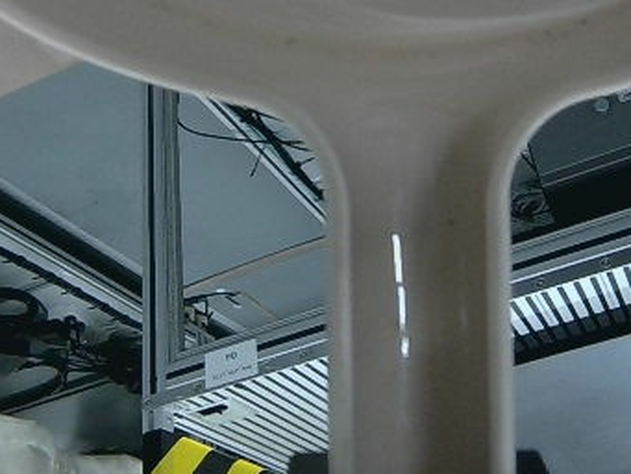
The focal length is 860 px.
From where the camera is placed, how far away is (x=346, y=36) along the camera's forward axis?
0.184 meters

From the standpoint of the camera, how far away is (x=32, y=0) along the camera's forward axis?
0.150 m

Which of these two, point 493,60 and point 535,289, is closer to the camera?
point 493,60

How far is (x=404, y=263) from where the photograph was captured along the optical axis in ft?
0.445

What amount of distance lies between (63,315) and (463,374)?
2258 mm

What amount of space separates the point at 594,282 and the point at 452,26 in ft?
2.888

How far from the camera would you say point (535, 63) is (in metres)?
0.154

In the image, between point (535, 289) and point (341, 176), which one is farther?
point (535, 289)

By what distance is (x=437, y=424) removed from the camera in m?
0.130

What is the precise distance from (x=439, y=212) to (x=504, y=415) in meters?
0.033

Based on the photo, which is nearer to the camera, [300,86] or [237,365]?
[300,86]

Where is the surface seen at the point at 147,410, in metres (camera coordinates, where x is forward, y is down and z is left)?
(1.132, 0.223, 0.217)

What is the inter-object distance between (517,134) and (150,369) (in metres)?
1.059

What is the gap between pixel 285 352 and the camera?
107.6 centimetres

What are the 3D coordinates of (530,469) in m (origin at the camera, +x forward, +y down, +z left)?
(0.131, 0.035, -0.033)

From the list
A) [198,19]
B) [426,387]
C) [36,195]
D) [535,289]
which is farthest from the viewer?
[36,195]

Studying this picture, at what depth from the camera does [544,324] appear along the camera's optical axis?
108.8 cm

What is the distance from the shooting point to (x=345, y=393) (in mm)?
133

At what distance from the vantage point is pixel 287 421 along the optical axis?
47.40 inches

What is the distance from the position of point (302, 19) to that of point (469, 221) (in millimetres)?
73

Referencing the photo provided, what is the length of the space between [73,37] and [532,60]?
0.082 meters

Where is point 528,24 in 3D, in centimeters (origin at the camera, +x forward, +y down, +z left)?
(17.6, -4.4, -4.4)

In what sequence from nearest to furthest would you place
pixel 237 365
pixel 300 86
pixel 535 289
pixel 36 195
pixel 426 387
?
pixel 426 387
pixel 300 86
pixel 535 289
pixel 237 365
pixel 36 195
